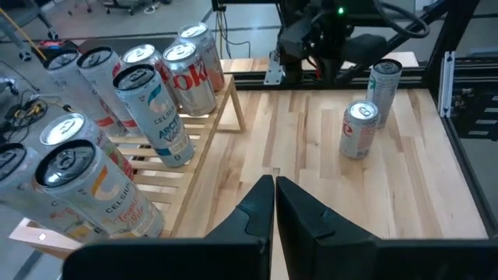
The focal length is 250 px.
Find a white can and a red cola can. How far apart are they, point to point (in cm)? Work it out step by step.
White can: at (78, 176), depth ~ 21.8 cm
Red cola can: at (189, 80), depth ~ 41.0 cm
Difference across the image ~ 13.9 cm
Depth difference = 41.0 - 21.8 = 19.2 cm
Distance = sqrt(difference across the image**2 + depth difference**2) = sqrt(13.9**2 + 19.2**2) = 23.7 cm
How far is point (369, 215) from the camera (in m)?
0.47
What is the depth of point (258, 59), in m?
0.88
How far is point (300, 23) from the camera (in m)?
0.40
